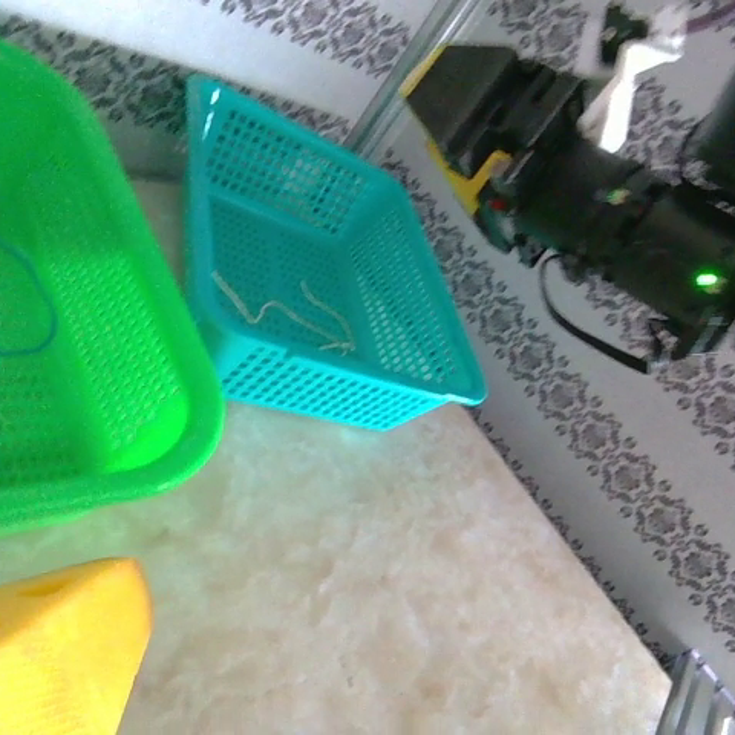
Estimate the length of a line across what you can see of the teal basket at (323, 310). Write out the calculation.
True span: about 36.1 cm
Opposite edges: (234, 90), (372, 427)
Apparent span = sqrt((372 - 234)^2 + (427 - 90)^2) = 364 px
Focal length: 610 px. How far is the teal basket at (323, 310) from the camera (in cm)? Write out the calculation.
Distance = focal length * true span / apparent span = 610 * 36.1 / 364 = 60.5 cm
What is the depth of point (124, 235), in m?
0.387
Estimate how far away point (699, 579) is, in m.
0.659
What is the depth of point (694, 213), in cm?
26.8
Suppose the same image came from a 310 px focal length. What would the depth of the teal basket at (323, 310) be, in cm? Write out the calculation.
Distance = focal length * true span / apparent span = 310 * 36.1 / 364 = 30.7 cm
